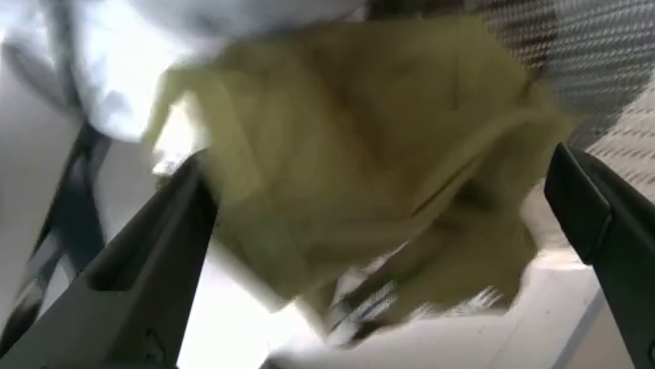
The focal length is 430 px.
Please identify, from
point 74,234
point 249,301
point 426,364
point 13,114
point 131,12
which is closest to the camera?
point 131,12

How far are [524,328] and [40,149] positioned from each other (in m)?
0.826

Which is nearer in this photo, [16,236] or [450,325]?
[16,236]

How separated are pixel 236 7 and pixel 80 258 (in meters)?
0.299

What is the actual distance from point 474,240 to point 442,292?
0.025 metres

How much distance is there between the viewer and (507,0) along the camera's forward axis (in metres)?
0.556

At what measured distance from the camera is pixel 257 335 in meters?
0.654

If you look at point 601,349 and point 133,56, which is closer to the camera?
point 133,56

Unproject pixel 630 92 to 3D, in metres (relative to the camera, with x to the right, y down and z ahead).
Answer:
(0.296, -0.090, 0.396)

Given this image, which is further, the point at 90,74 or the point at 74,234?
the point at 74,234

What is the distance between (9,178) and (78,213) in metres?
0.051

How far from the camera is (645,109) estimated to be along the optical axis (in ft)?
1.190

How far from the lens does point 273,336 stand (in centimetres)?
66.3

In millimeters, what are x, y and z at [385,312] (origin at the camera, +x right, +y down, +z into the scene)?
(24, 53, 179)

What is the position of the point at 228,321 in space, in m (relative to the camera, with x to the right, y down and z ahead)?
(-0.140, 0.196, 0.634)

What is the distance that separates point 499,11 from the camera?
22.50 inches

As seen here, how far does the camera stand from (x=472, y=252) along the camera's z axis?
0.528 feet

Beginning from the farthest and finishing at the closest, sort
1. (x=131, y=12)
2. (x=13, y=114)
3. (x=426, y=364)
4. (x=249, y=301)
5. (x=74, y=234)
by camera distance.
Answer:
1. (x=426, y=364)
2. (x=249, y=301)
3. (x=74, y=234)
4. (x=13, y=114)
5. (x=131, y=12)

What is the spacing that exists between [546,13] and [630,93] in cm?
18.8

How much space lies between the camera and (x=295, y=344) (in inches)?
26.64

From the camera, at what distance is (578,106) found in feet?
1.443

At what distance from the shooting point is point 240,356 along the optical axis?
0.655 metres

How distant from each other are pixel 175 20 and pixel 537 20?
536mm
